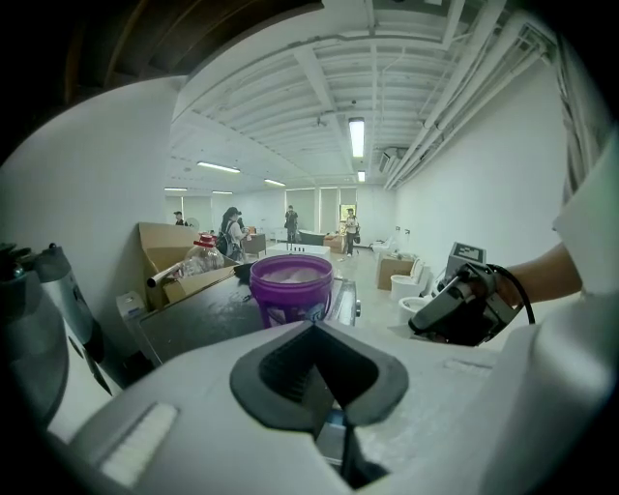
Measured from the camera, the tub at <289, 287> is 8.5 in away.
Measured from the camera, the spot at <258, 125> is 72.8 in away.
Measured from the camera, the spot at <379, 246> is 169.5 in away.
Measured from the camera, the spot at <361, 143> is 72.5 in away.
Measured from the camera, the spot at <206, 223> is 172.6 in away.
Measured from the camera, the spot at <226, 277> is 22.8 in away.
